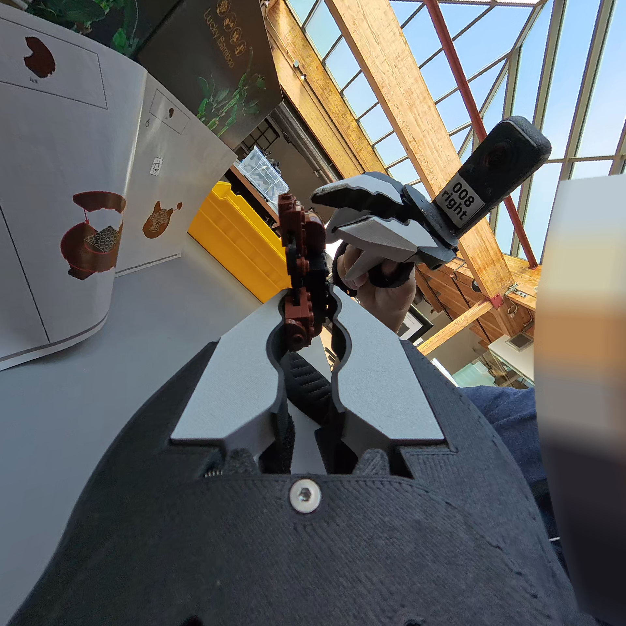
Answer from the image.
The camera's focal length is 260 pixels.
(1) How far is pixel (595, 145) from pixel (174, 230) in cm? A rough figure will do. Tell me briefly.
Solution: approx 673 centimetres
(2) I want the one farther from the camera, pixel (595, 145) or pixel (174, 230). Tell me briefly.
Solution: Pixel (595, 145) is more distant.
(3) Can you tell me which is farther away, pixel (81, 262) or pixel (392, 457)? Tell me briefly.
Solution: Pixel (81, 262) is farther.
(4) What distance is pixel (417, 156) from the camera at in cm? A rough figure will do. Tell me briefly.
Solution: Pixel (417, 156) sits about 410 centimetres away.
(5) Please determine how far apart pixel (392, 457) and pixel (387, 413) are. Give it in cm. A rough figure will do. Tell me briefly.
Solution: Roughly 1 centimetre in a straight line.
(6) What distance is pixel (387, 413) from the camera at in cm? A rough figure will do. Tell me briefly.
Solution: Roughly 7 centimetres from the viewpoint.
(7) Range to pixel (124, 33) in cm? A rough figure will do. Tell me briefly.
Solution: Roughly 17 centimetres from the viewpoint.
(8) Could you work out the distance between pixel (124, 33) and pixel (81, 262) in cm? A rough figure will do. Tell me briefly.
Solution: That's roughly 15 centimetres.
